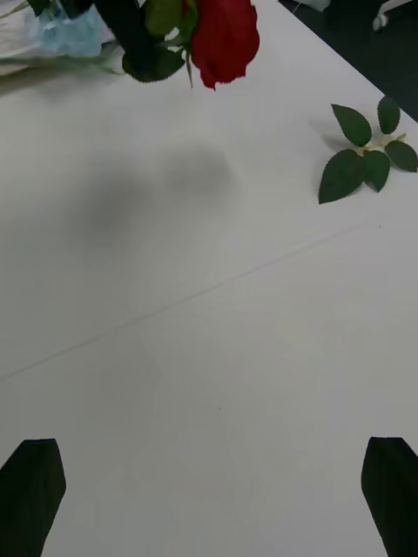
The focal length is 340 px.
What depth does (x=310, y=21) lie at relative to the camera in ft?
5.866

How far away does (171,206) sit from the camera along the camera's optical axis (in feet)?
1.277

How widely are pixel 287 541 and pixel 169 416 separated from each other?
0.402 feet

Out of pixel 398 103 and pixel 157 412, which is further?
pixel 398 103

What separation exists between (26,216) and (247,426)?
1.114 feet

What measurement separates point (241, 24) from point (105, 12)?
109 mm

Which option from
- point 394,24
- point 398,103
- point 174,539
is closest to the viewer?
point 174,539

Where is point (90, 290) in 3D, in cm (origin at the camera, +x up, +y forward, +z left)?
(-1.1, 35.0, 11.7)

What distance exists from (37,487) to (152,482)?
20.8 cm

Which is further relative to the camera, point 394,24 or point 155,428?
point 394,24

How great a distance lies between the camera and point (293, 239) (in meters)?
0.353

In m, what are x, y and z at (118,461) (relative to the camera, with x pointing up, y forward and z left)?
(-0.147, 0.274, 0.069)

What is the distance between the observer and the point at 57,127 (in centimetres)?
47.5

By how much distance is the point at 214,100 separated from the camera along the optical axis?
1.536 feet

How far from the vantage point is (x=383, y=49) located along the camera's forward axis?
161.4cm

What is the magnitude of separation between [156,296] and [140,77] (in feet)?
0.658

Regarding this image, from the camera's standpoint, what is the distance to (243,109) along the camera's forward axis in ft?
1.489

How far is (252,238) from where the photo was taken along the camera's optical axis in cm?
35.9

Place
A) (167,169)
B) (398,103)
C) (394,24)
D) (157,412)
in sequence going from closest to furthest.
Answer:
(157,412) < (167,169) < (398,103) < (394,24)

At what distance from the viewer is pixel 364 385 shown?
11.09 inches

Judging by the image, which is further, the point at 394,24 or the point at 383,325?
the point at 394,24

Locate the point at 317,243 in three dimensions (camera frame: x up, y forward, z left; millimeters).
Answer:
(37, 349, -115)

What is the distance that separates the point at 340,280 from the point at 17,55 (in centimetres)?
55.5
